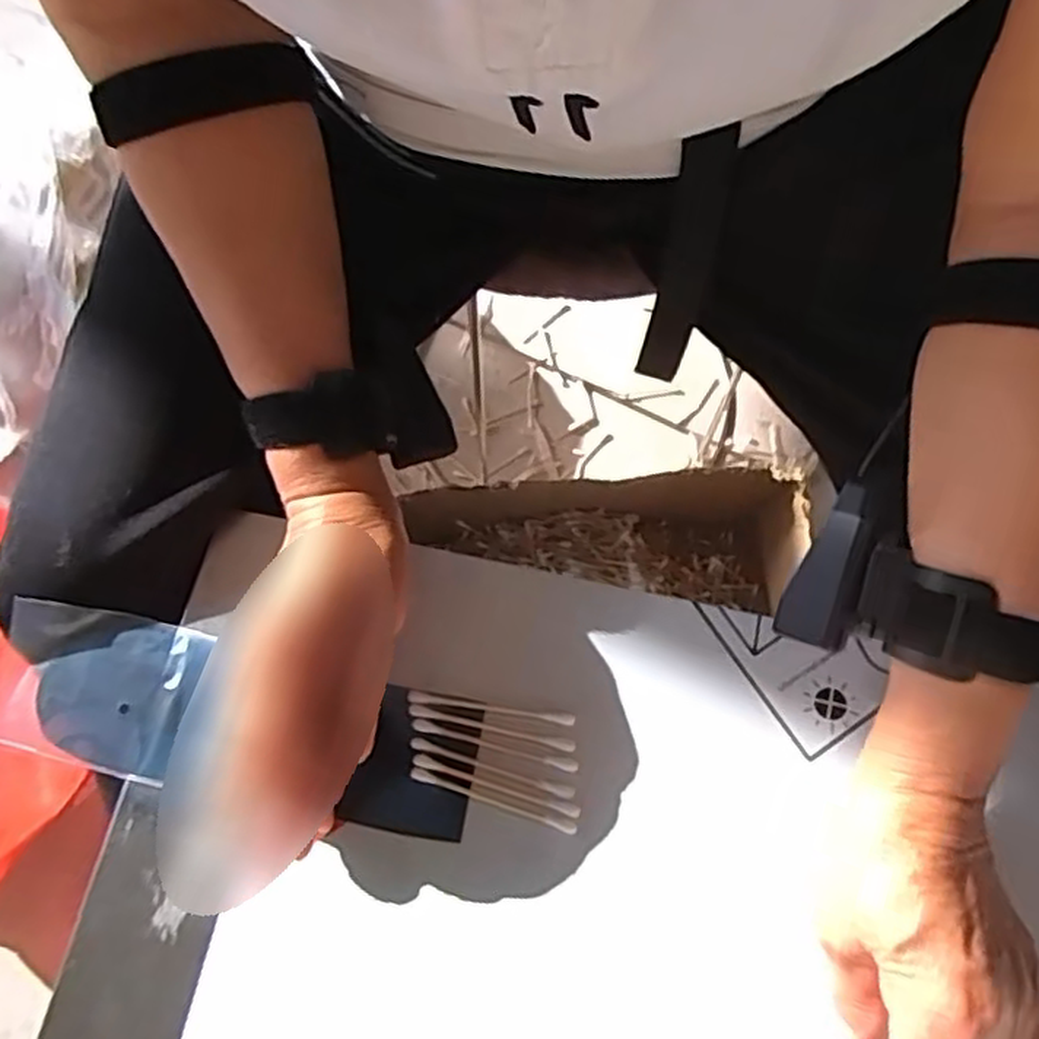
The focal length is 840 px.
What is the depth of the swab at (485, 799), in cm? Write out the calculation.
Endpoints: (410, 773), (576, 823)
Physical size ≈ 7.4 cm
Size in pixels = √((576 − 410)² + (823 − 773)²) = 173 px
Distance from the camera = focal length × physical size ÷ size in pixels = 840 × 7.4 ÷ 173 = 35.9 cm
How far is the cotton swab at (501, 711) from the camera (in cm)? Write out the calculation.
Endpoints: (407, 696), (575, 721)
Physical size ≈ 7.5 cm
Size in pixels = √((575 − 407)² + (721 − 696)²) = 170 px
Distance from the camera = focal length × physical size ÷ size in pixels = 840 × 7.5 ÷ 170 = 37.1 cm
